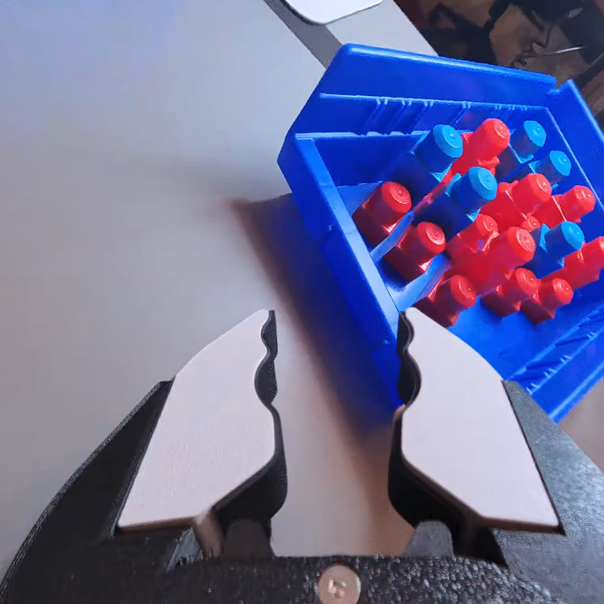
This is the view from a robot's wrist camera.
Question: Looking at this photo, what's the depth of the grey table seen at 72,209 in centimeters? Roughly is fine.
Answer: 21 cm

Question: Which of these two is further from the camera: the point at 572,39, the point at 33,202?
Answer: the point at 572,39

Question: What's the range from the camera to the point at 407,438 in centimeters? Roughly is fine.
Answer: 7 cm

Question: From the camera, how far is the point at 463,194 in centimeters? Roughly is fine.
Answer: 25 cm

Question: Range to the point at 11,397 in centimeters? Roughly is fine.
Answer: 17 cm

